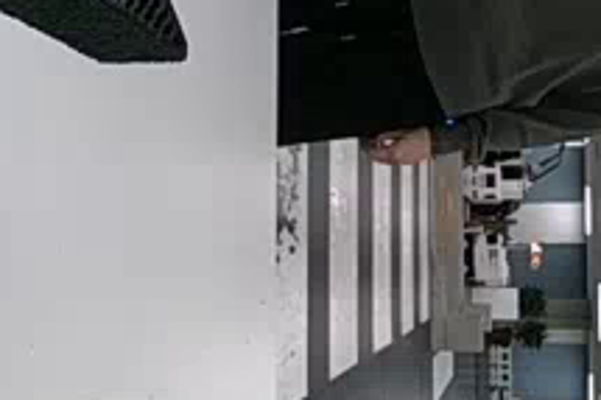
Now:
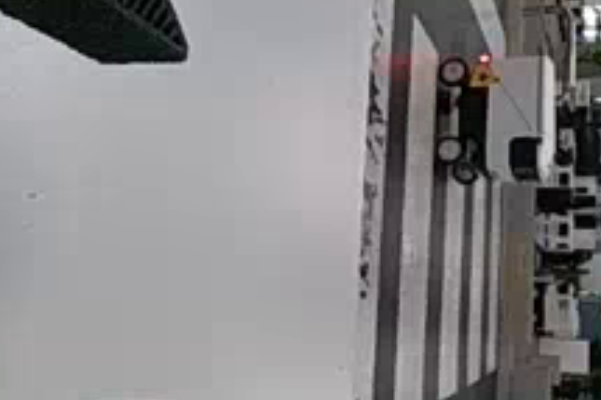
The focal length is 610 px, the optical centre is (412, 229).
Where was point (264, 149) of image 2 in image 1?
[165, 78]
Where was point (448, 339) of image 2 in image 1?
[381, 293]
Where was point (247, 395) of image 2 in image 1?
[163, 324]
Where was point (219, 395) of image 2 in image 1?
[133, 323]
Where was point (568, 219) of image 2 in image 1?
[495, 171]
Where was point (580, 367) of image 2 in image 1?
[510, 314]
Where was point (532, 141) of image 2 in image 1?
hidden
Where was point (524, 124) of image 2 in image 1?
hidden
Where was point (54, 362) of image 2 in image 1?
out of view
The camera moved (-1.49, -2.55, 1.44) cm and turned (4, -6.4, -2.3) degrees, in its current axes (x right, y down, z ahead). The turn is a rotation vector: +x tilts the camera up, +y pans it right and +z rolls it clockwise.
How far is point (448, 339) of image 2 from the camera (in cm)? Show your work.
Same point in image 1: (381, 293)
Lens distortion: small
Without the rotation = (381, 293) rotated by (-4, 6.4, 2.3) degrees = (446, 337)
Parallax in x = 446 - 448 = -2 px, too small to triangulate
Estimated depth ≈ 421.6 cm
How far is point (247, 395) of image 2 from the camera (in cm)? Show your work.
Same point in image 1: (163, 324)
Lens distortion: small
Without the rotation = (163, 324) rotated by (-4, 6.4, 2.3) degrees = (232, 355)
Parallax in y = 355 - 395 = -40 px
Pixels from centre = 355 - 229 = 126 px
Depth = (focal length × move down - pixels from centre × move ahead) / parallax = (610 × (-2.55) - 126 × 1.44) / (-40) = (-1555.5 - 181.44) / (-40) = -1736.94 / (-40) = 43.4 cm
